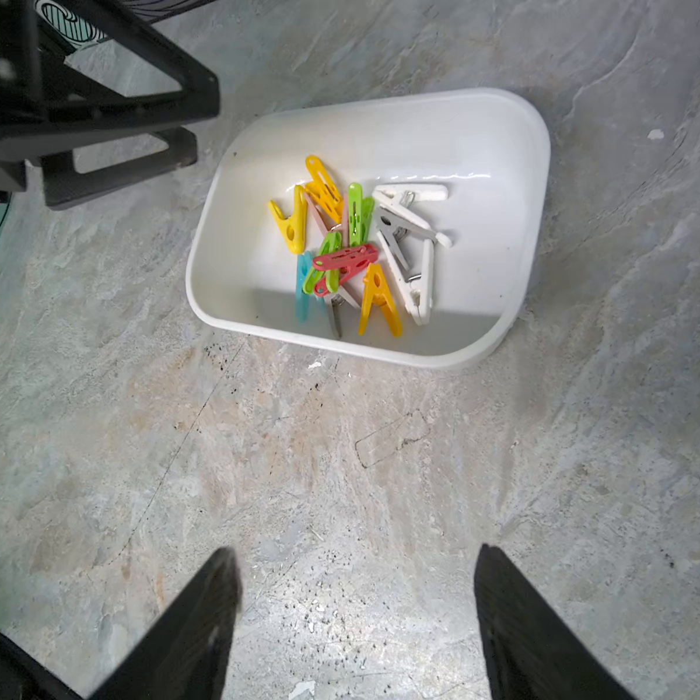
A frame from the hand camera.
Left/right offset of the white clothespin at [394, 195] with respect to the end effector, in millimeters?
Estimate: 36 mm to the right.
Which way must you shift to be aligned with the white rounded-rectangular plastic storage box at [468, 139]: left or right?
Right, that's it.
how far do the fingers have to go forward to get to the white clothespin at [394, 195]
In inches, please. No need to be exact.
I'd say 11 in.
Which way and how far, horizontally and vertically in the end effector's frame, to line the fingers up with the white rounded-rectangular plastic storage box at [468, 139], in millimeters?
Move the gripper 80 mm to the right and 85 mm up.
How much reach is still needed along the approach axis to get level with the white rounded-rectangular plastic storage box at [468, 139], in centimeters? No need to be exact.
Approximately 24 cm.
